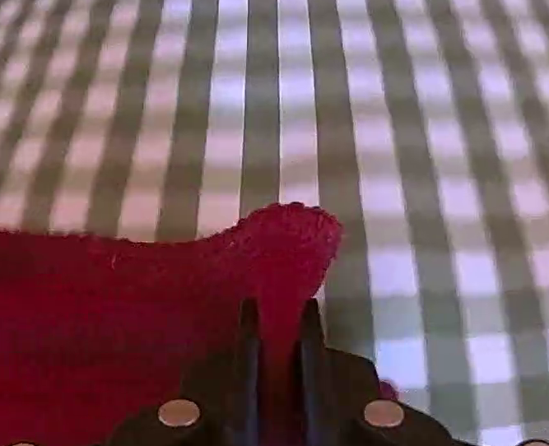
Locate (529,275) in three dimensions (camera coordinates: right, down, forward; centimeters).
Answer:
(8.4, 1.8, 15.3)

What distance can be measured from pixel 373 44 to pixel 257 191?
0.295 ft

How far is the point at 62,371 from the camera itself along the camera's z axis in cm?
12.2

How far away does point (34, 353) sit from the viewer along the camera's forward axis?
124 mm

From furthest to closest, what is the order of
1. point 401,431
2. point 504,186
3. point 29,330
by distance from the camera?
point 504,186 > point 29,330 > point 401,431

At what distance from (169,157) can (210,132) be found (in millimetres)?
19

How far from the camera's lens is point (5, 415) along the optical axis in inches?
4.62

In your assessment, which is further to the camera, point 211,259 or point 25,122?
point 25,122

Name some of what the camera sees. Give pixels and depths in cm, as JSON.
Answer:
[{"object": "checked bed cover", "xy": [520, 134], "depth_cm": 18.3}]

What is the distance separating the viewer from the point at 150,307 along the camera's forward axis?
5.04 inches

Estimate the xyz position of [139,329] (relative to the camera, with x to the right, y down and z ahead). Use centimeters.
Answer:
(-3.4, 2.7, 12.5)

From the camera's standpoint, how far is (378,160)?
0.182 metres

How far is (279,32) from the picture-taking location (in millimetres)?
223

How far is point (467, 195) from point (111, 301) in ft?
0.400

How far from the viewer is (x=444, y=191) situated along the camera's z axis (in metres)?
0.173

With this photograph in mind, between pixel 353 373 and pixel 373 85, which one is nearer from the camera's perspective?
pixel 353 373

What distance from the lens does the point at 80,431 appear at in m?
0.114

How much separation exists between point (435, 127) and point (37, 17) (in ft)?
0.736
